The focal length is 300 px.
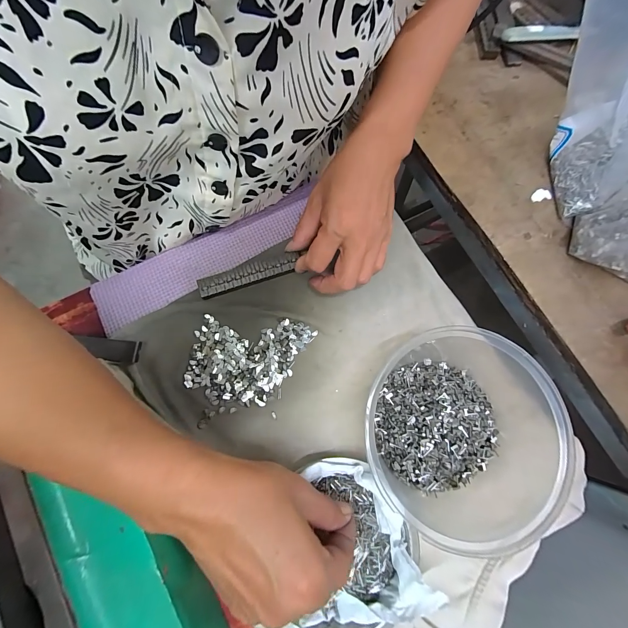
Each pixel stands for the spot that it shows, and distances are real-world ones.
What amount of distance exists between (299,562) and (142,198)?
26.1 centimetres

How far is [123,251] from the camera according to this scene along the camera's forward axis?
0.273 metres

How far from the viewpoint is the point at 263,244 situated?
303mm

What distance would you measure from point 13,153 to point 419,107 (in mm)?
279

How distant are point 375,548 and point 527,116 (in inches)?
17.63

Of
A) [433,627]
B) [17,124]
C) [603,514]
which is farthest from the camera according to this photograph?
[603,514]

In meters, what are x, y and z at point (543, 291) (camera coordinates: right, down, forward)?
(0.211, -0.020, 0.273)

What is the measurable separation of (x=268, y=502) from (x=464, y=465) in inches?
6.54

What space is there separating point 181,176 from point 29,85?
89 mm

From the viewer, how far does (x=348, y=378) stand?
0.272 m

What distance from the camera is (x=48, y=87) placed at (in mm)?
141

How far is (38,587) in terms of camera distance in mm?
178

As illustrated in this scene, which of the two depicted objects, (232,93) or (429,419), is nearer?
(232,93)

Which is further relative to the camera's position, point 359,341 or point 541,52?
point 541,52

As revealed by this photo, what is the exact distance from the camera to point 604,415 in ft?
0.863

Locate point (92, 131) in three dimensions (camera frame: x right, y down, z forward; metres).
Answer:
(-0.120, -0.098, 0.161)

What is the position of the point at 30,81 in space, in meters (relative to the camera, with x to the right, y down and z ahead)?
(-0.130, -0.107, 0.137)

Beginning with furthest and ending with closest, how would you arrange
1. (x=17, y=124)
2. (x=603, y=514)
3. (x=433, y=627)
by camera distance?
(x=603, y=514)
(x=433, y=627)
(x=17, y=124)

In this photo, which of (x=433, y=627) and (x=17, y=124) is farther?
(x=433, y=627)

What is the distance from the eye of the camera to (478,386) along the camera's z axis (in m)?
0.260

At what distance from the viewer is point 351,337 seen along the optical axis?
28.0cm

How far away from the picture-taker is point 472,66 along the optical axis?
0.334m

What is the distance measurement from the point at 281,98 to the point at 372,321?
0.188 m
